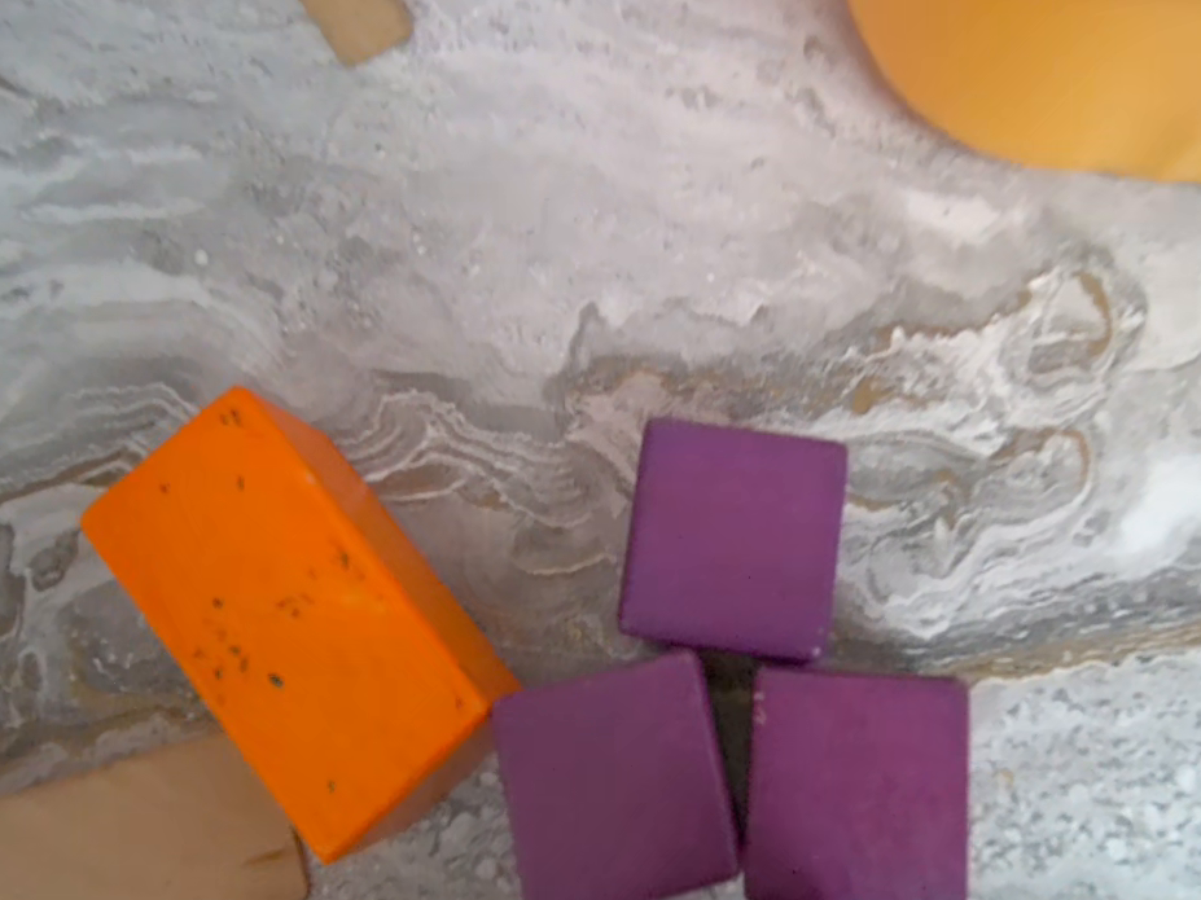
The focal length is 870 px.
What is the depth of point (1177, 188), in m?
0.16
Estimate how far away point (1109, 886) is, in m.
0.14
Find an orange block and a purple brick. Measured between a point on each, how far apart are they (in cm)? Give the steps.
Orange block: pixel (347, 676), depth: about 12.0 cm
Purple brick: pixel (606, 741), depth: about 11.8 cm
Difference across the image: about 3.7 cm
Depth difference = 12.0 - 11.8 = 0.2 cm
Distance = sqrt(difference across the image^2 + depth difference^2) = sqrt(3.7^2 + 0.2^2) = 3.7 cm
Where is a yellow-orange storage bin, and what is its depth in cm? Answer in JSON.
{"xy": [1099, 22], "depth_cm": 10.9}
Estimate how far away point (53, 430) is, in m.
0.16
